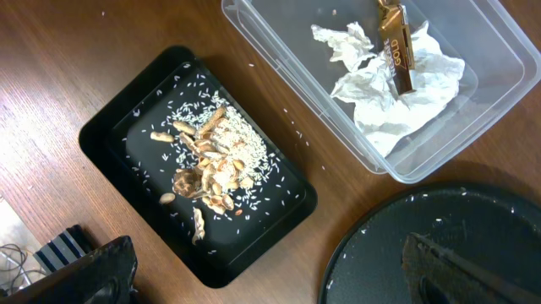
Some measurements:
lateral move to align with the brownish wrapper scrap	Right by 15 cm.
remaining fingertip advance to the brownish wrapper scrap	29 cm.
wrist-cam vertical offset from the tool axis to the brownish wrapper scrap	Up by 6 cm.
